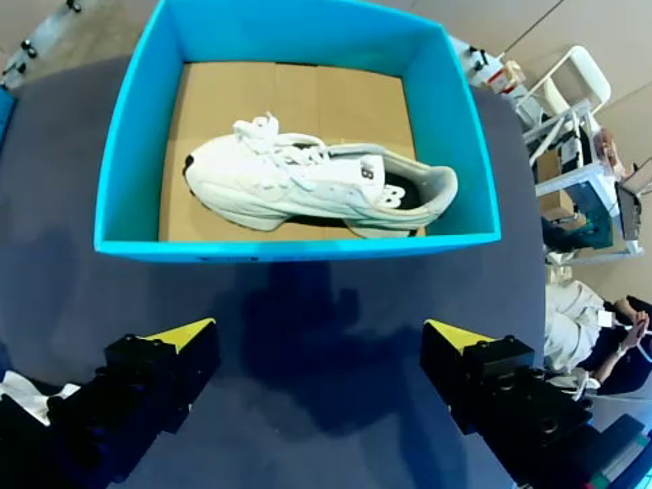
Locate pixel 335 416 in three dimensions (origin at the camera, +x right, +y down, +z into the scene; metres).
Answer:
(0.013, 0.233, 0.334)

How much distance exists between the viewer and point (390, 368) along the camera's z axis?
1.177 feet

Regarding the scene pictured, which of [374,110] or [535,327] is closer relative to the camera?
[374,110]

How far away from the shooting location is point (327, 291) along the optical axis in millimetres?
350

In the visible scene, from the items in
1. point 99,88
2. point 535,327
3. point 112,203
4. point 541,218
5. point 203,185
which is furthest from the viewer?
point 541,218

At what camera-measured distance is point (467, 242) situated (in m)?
0.243

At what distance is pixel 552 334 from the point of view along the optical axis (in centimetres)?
83.6

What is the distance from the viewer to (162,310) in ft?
0.982

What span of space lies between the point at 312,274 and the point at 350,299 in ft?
0.189

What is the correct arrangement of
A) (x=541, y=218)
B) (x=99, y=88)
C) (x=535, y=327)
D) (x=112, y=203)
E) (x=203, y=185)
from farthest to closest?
(x=541, y=218)
(x=535, y=327)
(x=99, y=88)
(x=203, y=185)
(x=112, y=203)

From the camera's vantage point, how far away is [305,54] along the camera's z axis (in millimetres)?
350

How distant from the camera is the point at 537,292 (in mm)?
447

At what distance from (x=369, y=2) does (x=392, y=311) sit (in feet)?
5.542

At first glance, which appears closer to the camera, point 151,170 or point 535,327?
point 151,170

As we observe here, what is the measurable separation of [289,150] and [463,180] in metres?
0.204

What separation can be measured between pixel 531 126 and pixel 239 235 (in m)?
2.289

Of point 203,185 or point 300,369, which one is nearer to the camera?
point 203,185

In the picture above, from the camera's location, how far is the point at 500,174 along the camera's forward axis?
449 mm

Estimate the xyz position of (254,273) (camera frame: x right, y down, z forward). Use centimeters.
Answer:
(-8.5, 3.5, 33.2)

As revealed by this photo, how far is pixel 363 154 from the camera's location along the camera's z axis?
0.272m

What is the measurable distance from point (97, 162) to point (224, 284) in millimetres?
255

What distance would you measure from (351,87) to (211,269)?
32.9 centimetres

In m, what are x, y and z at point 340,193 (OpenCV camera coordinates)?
(0.013, -0.045, 0.251)
